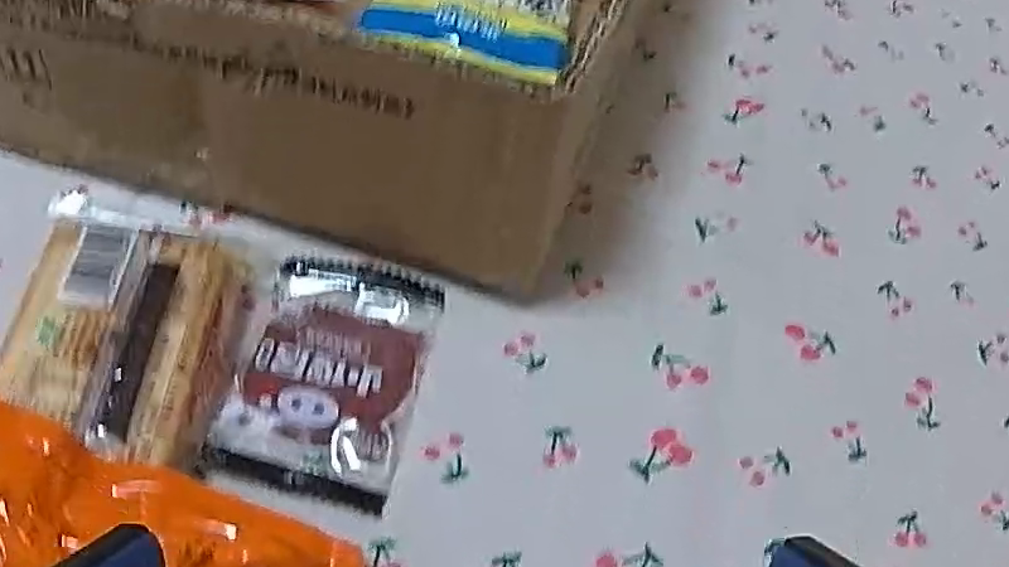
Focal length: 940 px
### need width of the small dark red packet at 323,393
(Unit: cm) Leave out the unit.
4.7

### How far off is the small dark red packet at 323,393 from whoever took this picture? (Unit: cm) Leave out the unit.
24.1

